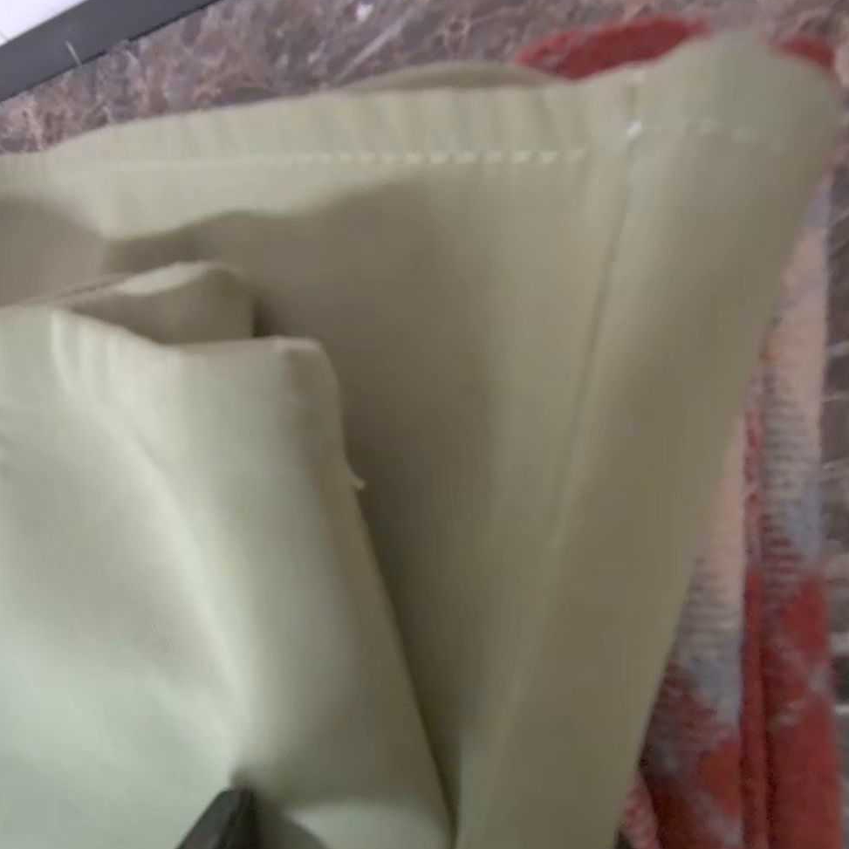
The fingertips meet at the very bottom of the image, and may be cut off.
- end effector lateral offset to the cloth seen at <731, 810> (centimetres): right by 4.8
